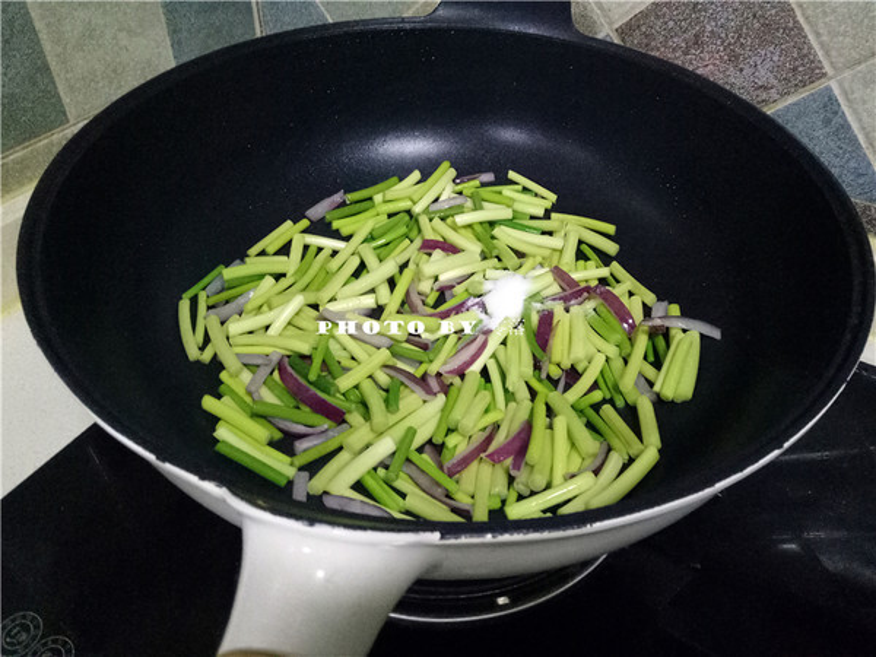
Could you estimate how far the sliced red onion near (x=684, y=324) is from the camera, in centimetres? A rough figure will do.
42
